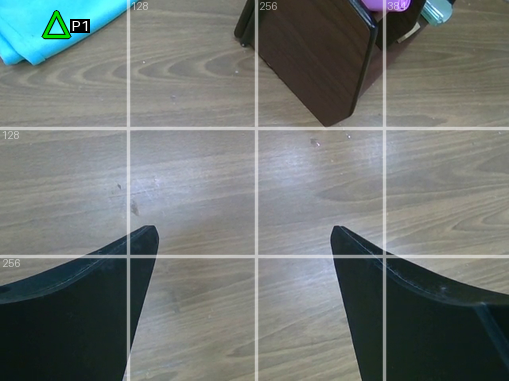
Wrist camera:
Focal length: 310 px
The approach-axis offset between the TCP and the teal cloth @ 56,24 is 21 cm.
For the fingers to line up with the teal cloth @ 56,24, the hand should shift 17 cm to the left.
